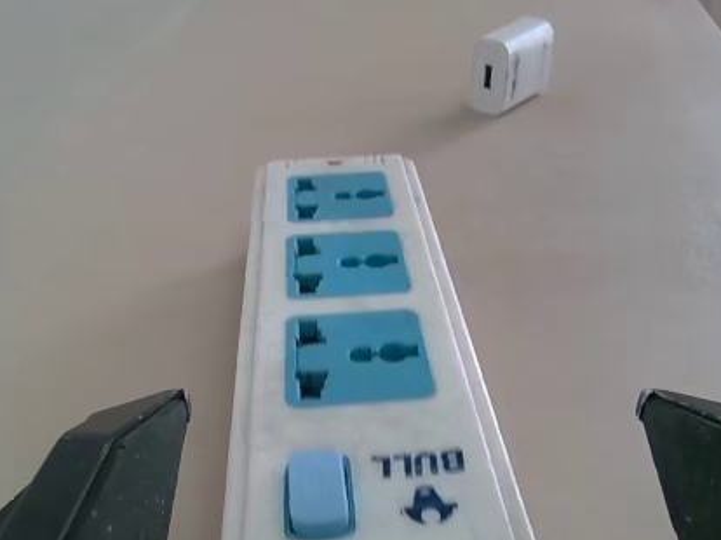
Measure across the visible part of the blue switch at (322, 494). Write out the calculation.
True size ≈ 1.1 cm
Edges: (286, 494), (352, 494)
Size in the image = 352 - 286 = 66 px
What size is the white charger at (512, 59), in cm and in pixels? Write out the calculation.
True size ≈ 4.0 cm
Edges: (512, 23), (512, 107)
Size in the image = 107 - 23 = 84 px
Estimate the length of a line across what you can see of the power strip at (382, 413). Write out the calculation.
True size ≈ 5.4 cm
Edges: (228, 463), (483, 381)
Size in the image = √((483 - 228)² + (463 - 381)²) = 268 px
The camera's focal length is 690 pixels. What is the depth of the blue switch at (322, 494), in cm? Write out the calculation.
Distance from the camera = focal length × true size / size in the image = 690 × 1.1 / 66 = 11.5 cm
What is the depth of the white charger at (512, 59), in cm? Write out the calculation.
Distance from the camera = focal length × true size / size in the image = 690 × 4.0 / 84 = 32.9 cm
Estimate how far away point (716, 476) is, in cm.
8.4
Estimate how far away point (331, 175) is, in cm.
22.2
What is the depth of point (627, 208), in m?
0.272
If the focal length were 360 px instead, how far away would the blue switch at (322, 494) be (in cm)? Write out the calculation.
Distance from the camera = focal length × true size / size in the image = 360 × 1.1 / 66 = 6.0 cm
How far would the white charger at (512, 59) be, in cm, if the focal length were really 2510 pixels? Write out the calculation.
Distance from the camera = focal length × true size / size in the image = 2510 × 4.0 / 84 = 119.5 cm
